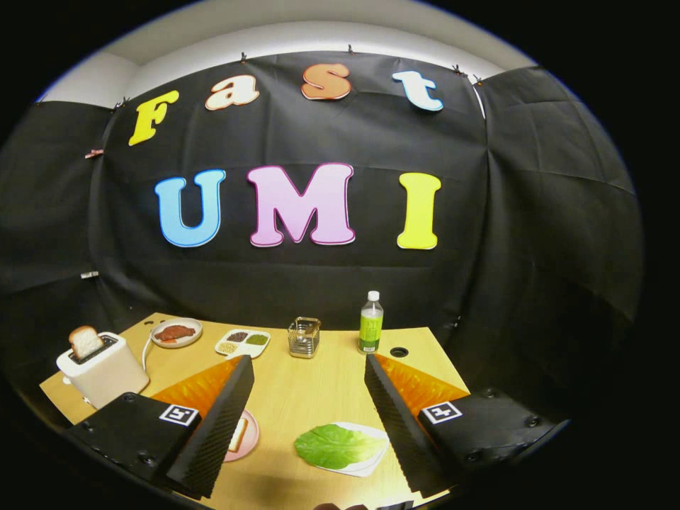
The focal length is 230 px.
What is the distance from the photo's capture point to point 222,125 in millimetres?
675

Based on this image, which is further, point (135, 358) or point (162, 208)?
point (162, 208)

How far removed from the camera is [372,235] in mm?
780

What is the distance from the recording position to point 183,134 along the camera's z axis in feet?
2.189

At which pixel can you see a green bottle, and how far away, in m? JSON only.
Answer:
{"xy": [371, 323], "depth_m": 0.579}

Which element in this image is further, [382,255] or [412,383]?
[382,255]

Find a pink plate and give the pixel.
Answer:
(250, 440)

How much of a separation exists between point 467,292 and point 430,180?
0.531 m

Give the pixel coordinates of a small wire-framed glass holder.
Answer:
(304, 337)

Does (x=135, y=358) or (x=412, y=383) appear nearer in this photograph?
(x=412, y=383)

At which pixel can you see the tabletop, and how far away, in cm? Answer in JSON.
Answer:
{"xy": [399, 351], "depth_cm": 60.6}

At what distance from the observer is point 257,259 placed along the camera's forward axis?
0.774m

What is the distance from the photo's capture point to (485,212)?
0.789m

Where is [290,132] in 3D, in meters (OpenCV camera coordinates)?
(-0.162, -0.502, 0.700)

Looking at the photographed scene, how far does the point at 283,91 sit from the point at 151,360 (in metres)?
1.176

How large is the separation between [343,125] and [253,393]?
37.89 inches

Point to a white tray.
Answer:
(376, 460)

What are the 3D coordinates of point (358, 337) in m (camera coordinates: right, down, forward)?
(0.064, 0.306, 0.712)

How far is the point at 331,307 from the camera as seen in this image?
81.5 cm

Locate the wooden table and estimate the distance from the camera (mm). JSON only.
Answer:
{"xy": [292, 397], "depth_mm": 414}

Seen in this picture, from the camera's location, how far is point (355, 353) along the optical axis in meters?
0.615

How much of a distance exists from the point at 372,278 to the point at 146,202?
0.996 m

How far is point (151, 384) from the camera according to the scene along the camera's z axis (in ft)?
1.143
